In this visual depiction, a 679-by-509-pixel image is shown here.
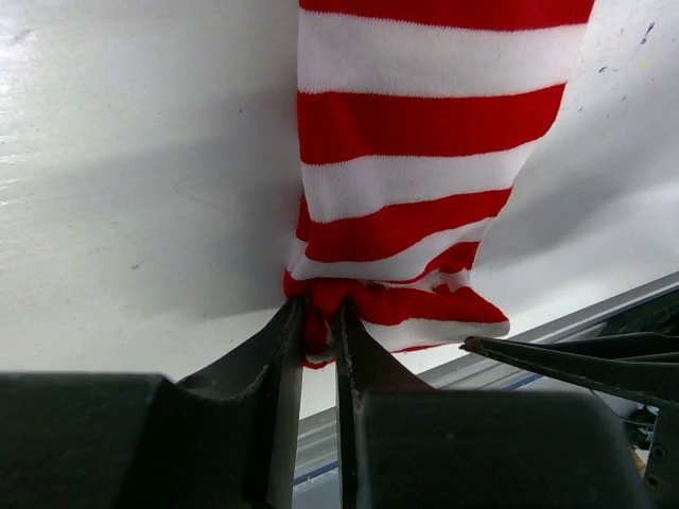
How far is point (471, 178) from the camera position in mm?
125

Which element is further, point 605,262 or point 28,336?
point 605,262

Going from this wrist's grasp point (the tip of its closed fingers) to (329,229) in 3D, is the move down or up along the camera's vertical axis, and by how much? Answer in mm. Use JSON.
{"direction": "up", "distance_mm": 25}

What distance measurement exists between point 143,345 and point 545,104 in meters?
0.145

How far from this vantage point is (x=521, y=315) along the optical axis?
24.3cm

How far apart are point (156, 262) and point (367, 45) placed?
0.079 metres

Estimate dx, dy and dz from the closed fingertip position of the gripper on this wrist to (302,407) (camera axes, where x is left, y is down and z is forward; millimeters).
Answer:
(12, 60, 64)

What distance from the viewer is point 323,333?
139mm

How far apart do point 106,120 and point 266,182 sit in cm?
4.0

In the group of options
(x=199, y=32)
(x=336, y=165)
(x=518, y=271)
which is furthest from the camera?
(x=518, y=271)

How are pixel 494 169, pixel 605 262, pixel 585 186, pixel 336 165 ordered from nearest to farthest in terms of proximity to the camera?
pixel 336 165, pixel 494 169, pixel 585 186, pixel 605 262

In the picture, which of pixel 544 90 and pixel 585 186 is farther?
pixel 585 186

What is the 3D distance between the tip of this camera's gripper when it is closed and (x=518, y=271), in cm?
11.0

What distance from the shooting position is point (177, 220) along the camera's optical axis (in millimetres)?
109

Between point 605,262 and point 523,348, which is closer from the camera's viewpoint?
point 523,348

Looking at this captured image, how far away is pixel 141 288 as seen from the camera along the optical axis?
0.120 m

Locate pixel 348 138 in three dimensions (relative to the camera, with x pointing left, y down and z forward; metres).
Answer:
(-0.003, -0.029, 0.101)

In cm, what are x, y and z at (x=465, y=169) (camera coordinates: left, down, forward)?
(-3.7, -2.6, 12.1)

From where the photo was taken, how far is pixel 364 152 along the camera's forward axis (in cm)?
10.6

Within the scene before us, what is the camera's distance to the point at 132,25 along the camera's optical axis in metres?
0.076

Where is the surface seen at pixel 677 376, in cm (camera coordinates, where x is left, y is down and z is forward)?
(-8.8, 3.1, 10.6)

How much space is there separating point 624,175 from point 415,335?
0.120 m

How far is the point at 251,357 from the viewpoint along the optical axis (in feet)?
0.293

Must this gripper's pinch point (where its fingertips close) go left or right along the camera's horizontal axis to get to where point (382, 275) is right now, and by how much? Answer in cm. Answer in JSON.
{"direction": "right", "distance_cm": 2.1}

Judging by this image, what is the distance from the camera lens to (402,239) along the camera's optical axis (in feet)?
0.420

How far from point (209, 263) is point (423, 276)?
0.252ft

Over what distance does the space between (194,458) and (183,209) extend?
0.244ft
